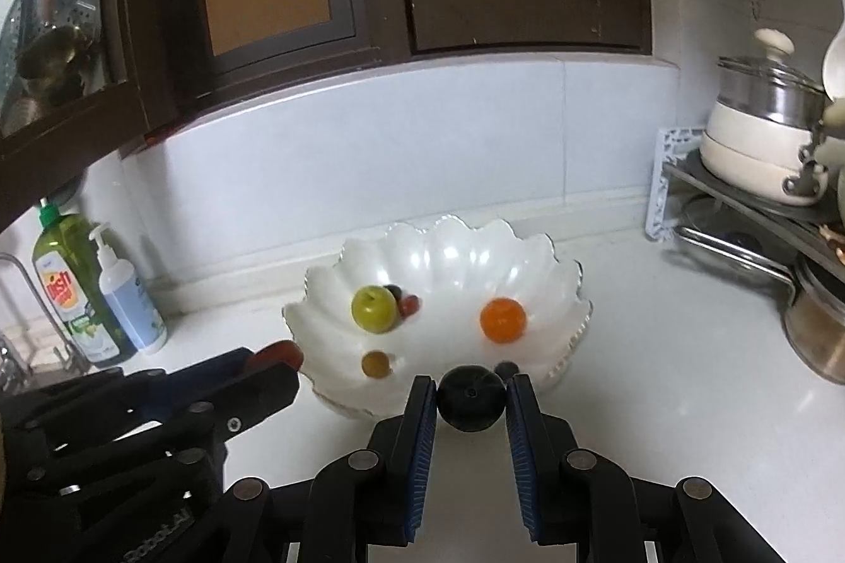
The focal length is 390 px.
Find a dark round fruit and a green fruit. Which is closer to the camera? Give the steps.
Dark round fruit: at (470, 393), depth ≈ 11.8 cm
Green fruit: at (375, 307), depth ≈ 37.9 cm
Depths: 11.8 < 37.9
Closer: dark round fruit
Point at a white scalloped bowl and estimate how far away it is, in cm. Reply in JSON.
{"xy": [452, 265], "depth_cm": 45.7}
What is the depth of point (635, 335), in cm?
37.8
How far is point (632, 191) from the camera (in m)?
0.534
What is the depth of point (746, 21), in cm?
38.4
